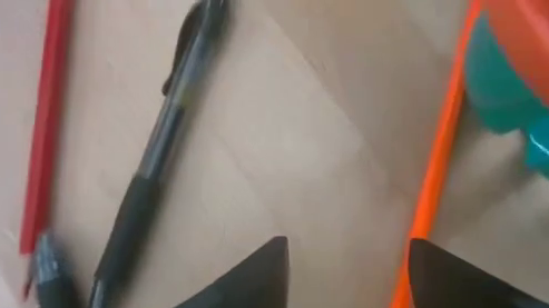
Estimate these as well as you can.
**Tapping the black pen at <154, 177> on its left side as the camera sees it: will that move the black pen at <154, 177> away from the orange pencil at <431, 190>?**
no

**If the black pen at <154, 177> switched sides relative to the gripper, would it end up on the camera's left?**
no

